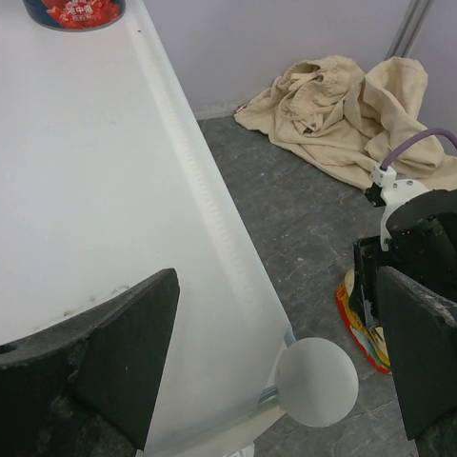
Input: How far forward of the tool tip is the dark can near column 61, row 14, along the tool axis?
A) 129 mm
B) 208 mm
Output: B) 208 mm
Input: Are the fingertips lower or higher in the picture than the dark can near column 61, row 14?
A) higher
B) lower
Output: B) lower
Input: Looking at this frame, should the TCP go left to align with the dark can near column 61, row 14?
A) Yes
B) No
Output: A) Yes
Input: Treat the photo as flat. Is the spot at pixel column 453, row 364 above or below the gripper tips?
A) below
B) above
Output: A) below
